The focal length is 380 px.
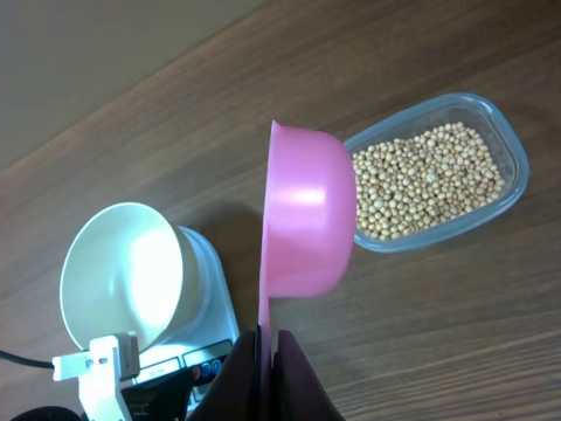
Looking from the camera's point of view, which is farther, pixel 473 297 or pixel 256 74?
pixel 256 74

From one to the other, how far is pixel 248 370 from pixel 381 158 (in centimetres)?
32.6

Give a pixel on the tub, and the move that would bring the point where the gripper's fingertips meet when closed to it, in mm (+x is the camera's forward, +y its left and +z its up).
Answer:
(511,147), offset (222, -193, 86)

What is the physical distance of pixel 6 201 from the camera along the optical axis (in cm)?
65.7

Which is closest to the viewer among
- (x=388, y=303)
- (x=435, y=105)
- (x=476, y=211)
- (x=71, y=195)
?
(x=476, y=211)

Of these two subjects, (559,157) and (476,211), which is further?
(559,157)

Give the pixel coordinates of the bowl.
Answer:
(125, 275)

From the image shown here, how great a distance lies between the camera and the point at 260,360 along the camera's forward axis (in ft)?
0.251

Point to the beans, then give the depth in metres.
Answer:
(429, 176), 0.361 metres

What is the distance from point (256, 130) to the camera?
497mm

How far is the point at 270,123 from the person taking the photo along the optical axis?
1.615 feet

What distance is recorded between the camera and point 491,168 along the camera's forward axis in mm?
353

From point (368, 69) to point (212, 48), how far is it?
0.795ft

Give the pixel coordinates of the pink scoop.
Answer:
[305, 222]

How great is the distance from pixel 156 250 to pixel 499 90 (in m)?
0.422

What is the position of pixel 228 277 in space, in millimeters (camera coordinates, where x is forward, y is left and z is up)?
(462, 64, -82)

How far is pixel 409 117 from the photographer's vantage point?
1.164 feet

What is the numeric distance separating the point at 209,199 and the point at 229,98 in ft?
0.477

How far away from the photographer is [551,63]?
1.275ft

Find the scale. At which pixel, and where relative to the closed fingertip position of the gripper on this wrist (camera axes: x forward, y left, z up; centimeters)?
(213, 290), offset (34.3, 7.5, -5.8)

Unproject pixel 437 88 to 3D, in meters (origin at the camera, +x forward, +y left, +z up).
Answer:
(0.424, -0.174, 0.135)

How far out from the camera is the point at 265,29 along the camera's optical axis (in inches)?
20.91
